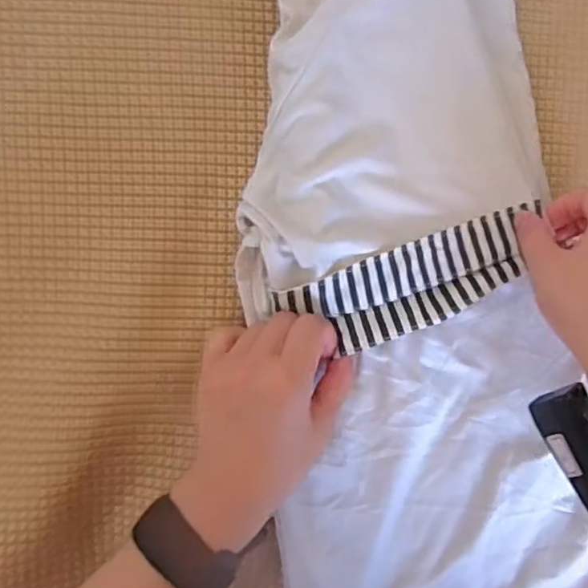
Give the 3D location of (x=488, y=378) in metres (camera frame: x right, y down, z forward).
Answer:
(0.129, 0.054, 0.407)

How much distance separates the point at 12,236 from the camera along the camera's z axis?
0.41 m

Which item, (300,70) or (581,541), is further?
(581,541)

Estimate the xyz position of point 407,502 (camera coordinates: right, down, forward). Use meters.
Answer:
(0.076, 0.134, 0.417)

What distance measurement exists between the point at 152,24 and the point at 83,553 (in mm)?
334

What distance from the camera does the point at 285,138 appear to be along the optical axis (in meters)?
0.37

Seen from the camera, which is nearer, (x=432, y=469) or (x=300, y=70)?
(x=300, y=70)

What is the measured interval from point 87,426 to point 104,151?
0.550 feet

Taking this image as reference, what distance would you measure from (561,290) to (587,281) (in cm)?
1.5

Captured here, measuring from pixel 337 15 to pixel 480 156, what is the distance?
0.12 m

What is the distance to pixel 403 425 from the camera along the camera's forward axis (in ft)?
1.33

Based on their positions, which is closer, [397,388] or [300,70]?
[300,70]

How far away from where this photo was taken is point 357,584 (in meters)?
0.42

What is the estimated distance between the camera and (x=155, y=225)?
0.41m

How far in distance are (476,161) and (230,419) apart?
0.21 meters

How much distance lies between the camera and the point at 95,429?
1.352ft

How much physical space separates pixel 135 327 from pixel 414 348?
174 millimetres

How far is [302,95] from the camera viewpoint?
36.2cm

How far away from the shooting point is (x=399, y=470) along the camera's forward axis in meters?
0.41

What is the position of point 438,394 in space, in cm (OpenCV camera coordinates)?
(9.5, 6.3, 40.6)

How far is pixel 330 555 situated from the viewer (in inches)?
16.32
